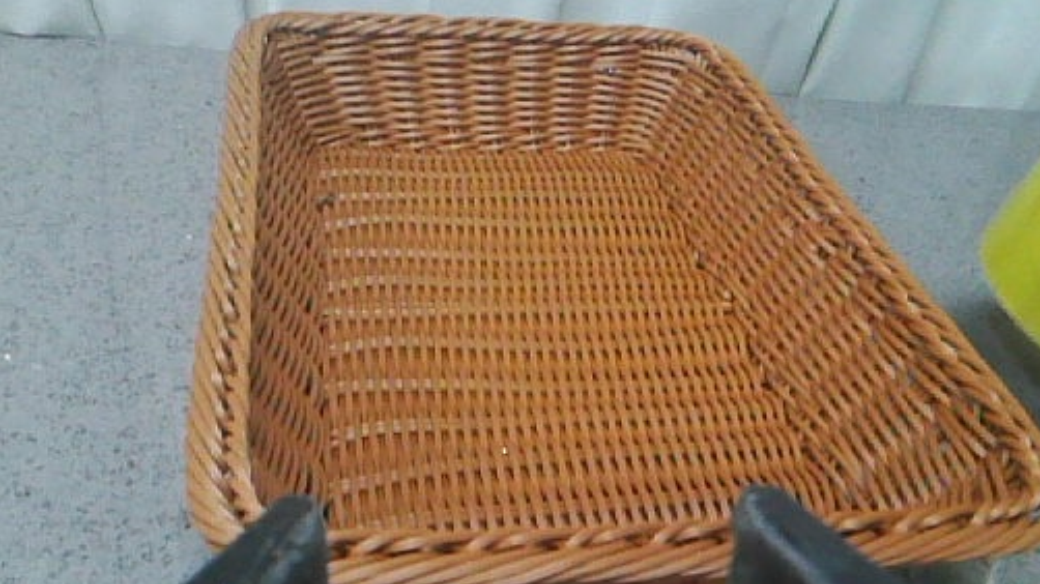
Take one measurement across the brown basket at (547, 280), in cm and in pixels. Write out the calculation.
Actual size ≈ 24.2 cm
Edges: (202, 320), (969, 340)
Size in pixels = sqrt((969 - 202)^2 + (340 - 320)^2) = 767 px
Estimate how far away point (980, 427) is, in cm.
31.5
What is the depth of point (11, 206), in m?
0.440
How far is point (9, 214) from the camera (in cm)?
43.6
